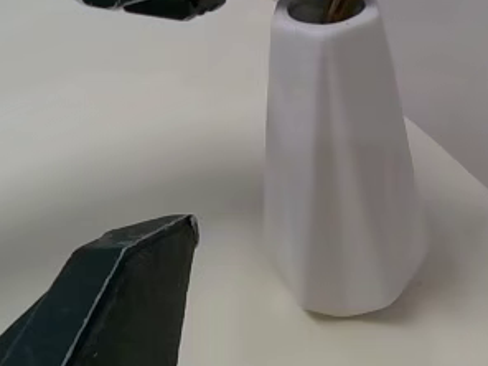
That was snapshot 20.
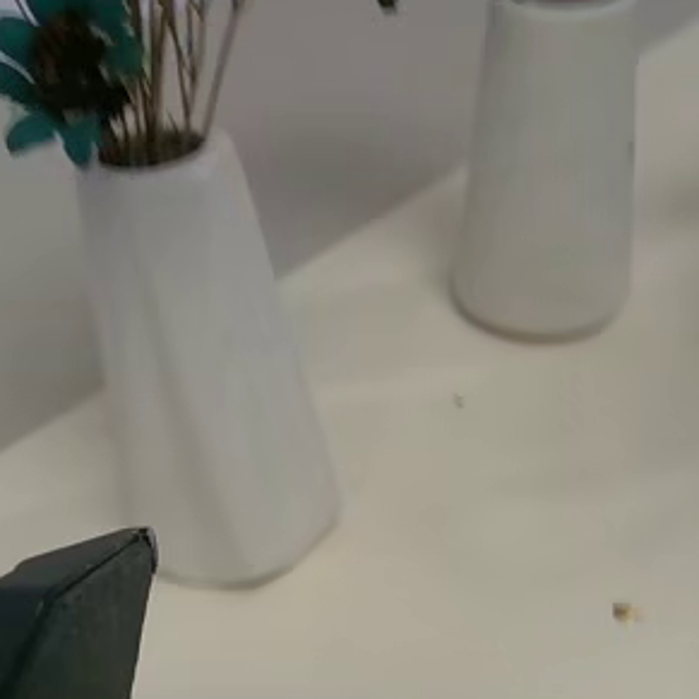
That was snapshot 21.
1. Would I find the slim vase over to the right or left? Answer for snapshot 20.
Right
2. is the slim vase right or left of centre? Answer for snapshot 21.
Left
